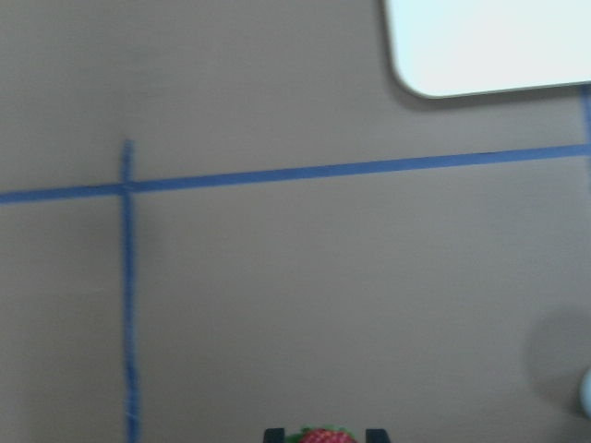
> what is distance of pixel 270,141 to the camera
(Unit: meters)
Looks like 0.363 metres.
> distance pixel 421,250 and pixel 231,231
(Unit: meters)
Somewhere around 0.161 metres.
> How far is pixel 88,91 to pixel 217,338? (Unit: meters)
Close to 0.230 metres.
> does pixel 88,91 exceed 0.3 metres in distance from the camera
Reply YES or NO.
YES
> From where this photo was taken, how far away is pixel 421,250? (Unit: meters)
Depth: 0.364 metres.
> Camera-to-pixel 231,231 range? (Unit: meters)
Estimated at 0.354 metres.
